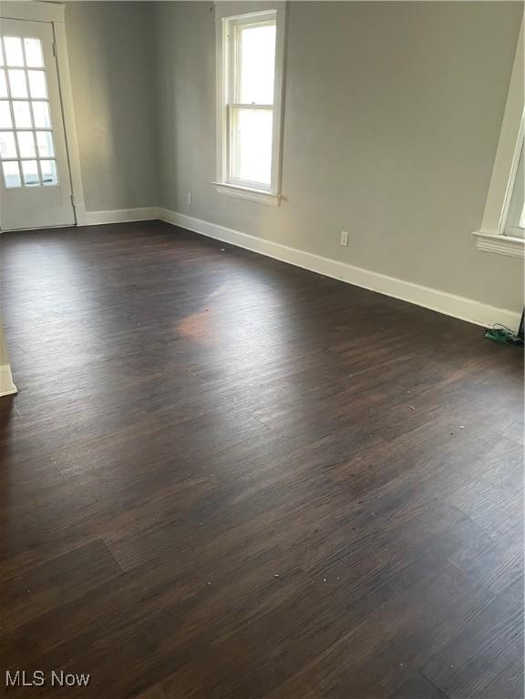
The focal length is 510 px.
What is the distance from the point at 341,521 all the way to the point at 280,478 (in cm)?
29

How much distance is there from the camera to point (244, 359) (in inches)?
111

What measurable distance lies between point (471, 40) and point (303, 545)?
10.1 feet

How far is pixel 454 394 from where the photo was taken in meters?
2.54

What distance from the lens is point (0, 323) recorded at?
2.24m

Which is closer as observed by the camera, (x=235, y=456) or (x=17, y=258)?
(x=235, y=456)

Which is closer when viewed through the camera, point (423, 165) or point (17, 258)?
point (423, 165)

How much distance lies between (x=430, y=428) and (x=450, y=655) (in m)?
1.09

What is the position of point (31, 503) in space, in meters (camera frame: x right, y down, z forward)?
(-0.79, 0.53, 1.73)

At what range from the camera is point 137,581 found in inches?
57.4

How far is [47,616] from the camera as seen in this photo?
53.0 inches

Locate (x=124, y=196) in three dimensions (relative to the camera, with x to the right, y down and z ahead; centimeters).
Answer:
(-167, -186, 616)

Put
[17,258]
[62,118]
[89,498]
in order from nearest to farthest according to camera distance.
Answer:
[89,498], [17,258], [62,118]

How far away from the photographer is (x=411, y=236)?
370 cm

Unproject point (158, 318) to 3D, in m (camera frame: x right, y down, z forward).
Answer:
(-0.69, -0.21, 3.36)

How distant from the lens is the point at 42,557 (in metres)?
1.52

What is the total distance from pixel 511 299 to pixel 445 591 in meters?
2.27

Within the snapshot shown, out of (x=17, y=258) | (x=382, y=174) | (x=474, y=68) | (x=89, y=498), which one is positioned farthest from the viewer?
(x=17, y=258)

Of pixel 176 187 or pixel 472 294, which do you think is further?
pixel 176 187

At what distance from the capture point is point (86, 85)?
5.52 m

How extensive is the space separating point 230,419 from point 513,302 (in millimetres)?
2058

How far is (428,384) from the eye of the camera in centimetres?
262

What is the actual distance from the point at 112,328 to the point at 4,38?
3747mm
